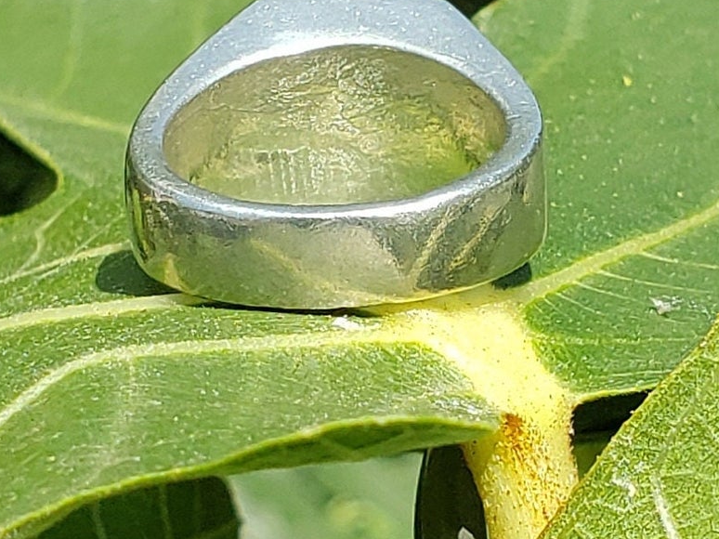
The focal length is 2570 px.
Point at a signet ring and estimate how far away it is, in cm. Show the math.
Location: (339, 157)
Opposite edges: (129, 181), (540, 133)
Apparent span = sqrt((540 - 129)^2 + (181 - 133)^2) = 414 px
Actual span: about 2.3 cm
Depth = focal length * actual span / apparent span = 2570 * 2.3 / 414 = 14.3 cm
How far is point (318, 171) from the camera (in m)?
0.147
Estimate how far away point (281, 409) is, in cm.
12.5
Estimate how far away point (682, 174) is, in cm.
15.3
